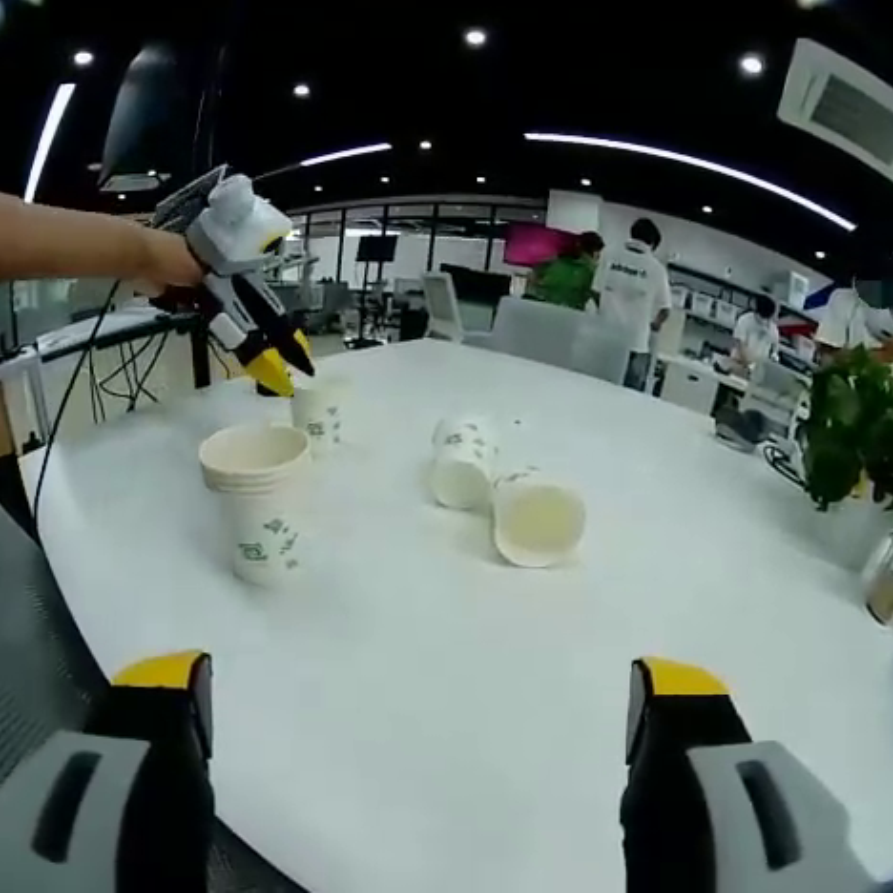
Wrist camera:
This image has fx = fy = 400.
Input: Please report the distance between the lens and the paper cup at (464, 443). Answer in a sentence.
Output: The image puts the paper cup at (464, 443) at a depth of 37.2 cm.
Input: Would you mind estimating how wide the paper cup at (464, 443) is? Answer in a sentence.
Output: The width of the paper cup at (464, 443) is 5.2 cm.
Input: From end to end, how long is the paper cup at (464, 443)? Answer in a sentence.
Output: The length of the paper cup at (464, 443) is about 8.9 cm.
